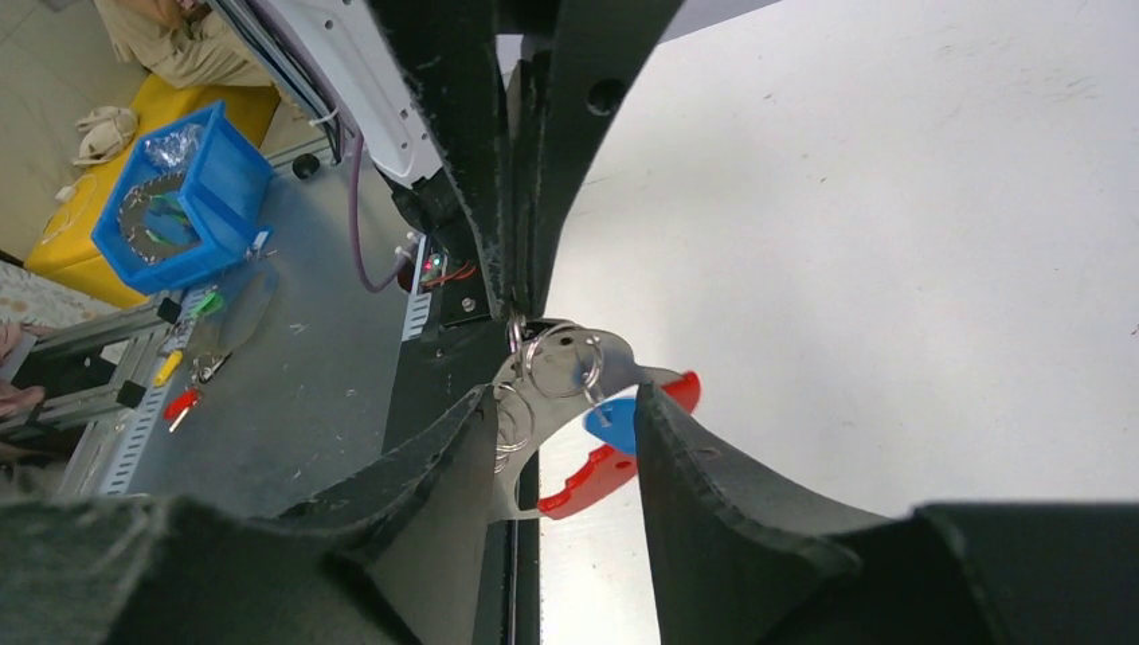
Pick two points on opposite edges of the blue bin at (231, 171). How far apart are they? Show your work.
Real size ≈ 24.8 cm
Opposite edges: (107, 261), (257, 149)
Size in the image = √((257 − 107)² + (261 − 149)²) = 187 px
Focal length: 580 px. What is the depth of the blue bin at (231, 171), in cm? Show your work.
Distance = focal length × real size ÷ size in the image = 580 × 24.8 ÷ 187 = 76.9 cm
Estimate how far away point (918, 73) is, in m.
0.533
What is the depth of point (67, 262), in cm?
202.8
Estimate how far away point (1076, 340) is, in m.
0.370
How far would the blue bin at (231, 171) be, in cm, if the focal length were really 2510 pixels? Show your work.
Distance = focal length × real size ÷ size in the image = 2510 × 24.8 ÷ 187 = 332.9 cm
